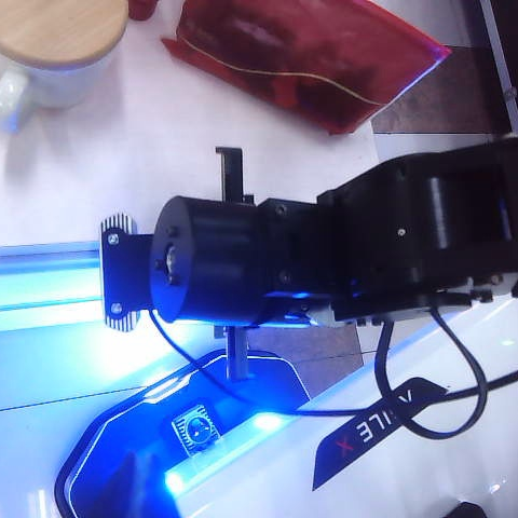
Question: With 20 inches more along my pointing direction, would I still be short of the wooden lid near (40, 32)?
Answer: Nope

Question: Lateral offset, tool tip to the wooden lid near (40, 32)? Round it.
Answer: Estimate: 3 inches left.

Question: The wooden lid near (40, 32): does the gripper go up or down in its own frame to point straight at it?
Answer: Shift up.

